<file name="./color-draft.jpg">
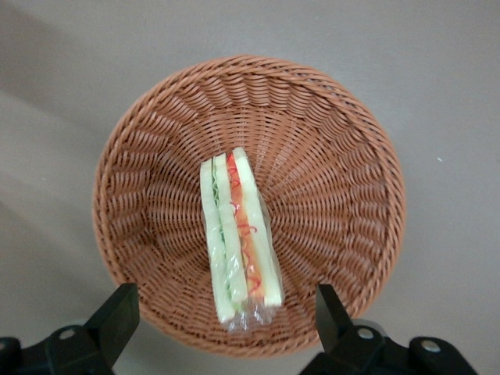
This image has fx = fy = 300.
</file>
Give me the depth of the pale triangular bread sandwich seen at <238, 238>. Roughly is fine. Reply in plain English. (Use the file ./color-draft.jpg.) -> Roughly 24 cm.
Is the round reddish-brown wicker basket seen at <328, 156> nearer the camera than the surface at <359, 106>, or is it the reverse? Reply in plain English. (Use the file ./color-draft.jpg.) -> It looks like the surface at <359, 106> is nearer.
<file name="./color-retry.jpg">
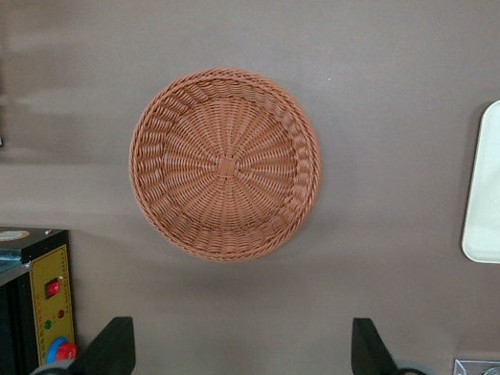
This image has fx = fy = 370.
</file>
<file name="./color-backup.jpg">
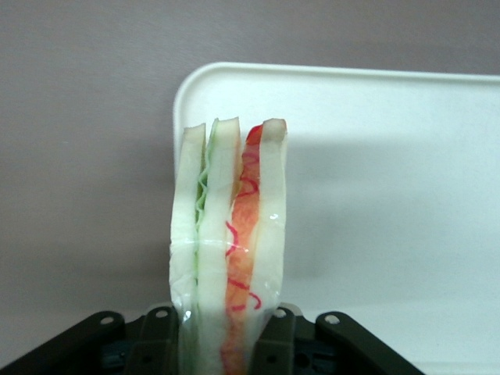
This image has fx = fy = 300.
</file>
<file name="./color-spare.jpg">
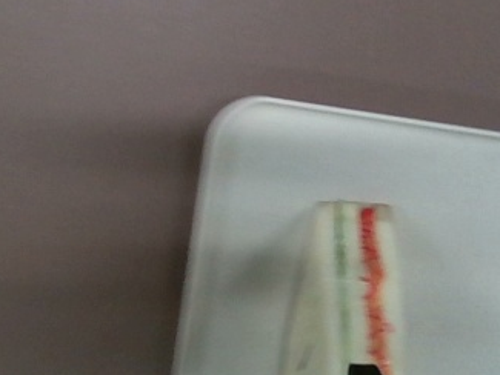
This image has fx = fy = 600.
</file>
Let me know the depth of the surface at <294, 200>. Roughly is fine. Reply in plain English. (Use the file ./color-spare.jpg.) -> I'd estimate 40 cm.
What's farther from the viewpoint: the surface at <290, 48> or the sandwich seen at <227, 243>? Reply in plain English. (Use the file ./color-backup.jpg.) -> The surface at <290, 48>.
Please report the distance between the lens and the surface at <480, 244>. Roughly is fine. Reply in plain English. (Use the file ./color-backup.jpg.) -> It's 25 cm away.
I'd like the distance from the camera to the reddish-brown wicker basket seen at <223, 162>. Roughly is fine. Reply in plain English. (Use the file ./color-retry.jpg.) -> About 61 cm from the camera.
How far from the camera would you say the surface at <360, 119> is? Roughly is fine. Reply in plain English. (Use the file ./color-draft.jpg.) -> 26 cm, roughly.
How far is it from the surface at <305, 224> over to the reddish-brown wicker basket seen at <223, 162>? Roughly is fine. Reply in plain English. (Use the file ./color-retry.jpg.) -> Close to 17 cm.
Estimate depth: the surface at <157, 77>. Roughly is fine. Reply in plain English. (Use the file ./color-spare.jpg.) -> Approximately 37 cm.
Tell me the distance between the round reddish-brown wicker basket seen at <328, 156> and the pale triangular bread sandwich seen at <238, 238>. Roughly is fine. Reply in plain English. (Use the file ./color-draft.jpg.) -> Estimated: 13 cm.
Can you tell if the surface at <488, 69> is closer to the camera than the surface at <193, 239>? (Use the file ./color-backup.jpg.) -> No.
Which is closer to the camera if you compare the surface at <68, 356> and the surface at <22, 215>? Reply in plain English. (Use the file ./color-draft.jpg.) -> Looks like the surface at <68, 356>.
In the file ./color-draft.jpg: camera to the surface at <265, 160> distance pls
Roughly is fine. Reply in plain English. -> The camera is 31 cm from the surface at <265, 160>.
